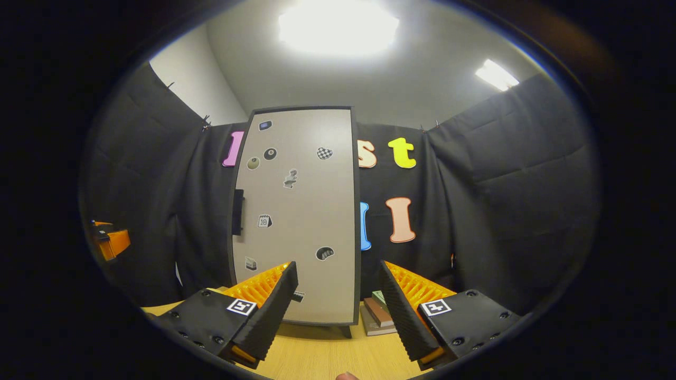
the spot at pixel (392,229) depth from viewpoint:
41 in
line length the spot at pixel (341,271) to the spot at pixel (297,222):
7 in
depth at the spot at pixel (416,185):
41 in
